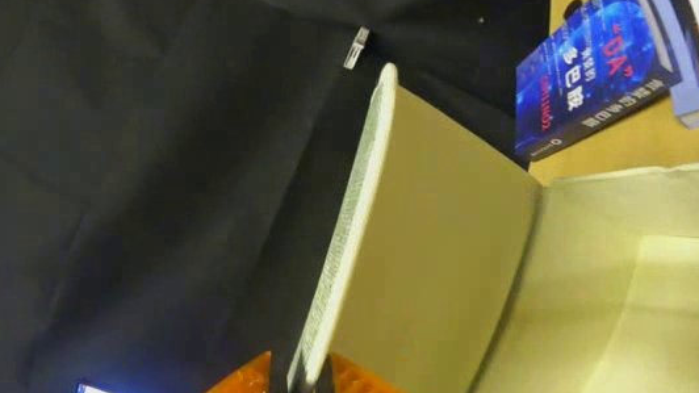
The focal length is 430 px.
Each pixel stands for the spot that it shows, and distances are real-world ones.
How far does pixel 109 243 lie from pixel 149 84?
399 mm

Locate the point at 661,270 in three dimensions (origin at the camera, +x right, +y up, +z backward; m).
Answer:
(0.269, -0.074, -0.293)

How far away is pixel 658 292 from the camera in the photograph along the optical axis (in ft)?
0.941

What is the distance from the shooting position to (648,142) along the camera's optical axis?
387 mm

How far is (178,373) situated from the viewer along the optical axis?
0.814 metres

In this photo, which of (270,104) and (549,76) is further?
(270,104)

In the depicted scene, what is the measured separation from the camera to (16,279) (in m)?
0.723

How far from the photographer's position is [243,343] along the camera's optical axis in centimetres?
85.4

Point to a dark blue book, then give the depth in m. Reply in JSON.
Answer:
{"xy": [590, 63], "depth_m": 0.432}

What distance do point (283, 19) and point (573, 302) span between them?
901 millimetres

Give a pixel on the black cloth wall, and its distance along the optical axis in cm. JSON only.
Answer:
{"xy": [80, 149], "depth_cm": 78.1}

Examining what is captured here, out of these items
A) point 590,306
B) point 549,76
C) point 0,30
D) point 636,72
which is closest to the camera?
point 590,306

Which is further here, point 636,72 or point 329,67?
point 329,67

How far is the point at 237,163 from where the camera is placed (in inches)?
34.13

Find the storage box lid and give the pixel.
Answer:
[415,254]

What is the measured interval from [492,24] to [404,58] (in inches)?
8.93

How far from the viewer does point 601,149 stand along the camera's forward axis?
456 millimetres

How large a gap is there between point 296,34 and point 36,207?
0.736 m

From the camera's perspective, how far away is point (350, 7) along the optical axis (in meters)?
0.884

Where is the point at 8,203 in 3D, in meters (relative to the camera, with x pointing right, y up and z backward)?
(-0.736, -0.026, -0.726)
